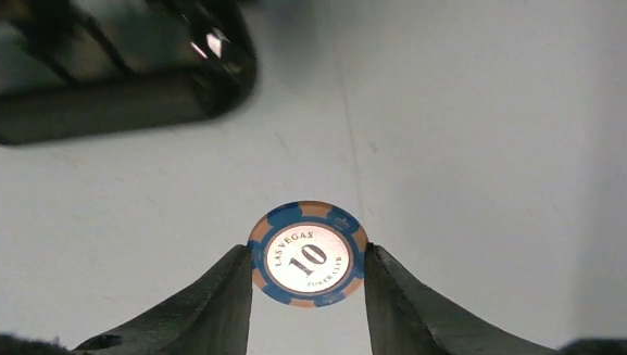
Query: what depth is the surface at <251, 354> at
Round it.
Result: 24 cm
